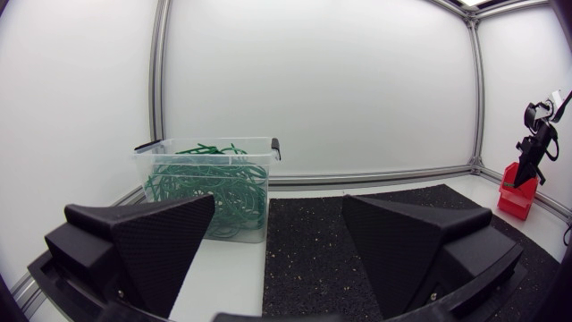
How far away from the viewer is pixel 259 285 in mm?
240

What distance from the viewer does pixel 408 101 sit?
603 mm

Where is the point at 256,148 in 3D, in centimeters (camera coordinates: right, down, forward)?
(-5.0, 0.7, 47.2)

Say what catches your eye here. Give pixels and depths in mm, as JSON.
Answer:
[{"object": "bin", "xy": [258, 161], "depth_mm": 296}]

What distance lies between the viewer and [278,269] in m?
0.265

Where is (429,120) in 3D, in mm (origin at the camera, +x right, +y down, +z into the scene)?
(582, -98, 615)

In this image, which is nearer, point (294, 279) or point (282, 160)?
point (294, 279)

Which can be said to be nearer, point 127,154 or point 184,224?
point 184,224

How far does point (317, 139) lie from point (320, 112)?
87 mm

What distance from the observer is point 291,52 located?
572 millimetres

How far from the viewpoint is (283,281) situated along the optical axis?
24.1 cm

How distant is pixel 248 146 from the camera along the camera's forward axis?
1.546 feet

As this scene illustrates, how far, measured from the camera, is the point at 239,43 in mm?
564

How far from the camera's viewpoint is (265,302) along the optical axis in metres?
0.201

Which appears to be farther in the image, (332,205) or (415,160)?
(415,160)

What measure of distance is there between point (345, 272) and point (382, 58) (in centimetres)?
63.4

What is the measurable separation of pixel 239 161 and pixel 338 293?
237mm

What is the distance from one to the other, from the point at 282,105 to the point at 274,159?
333 mm
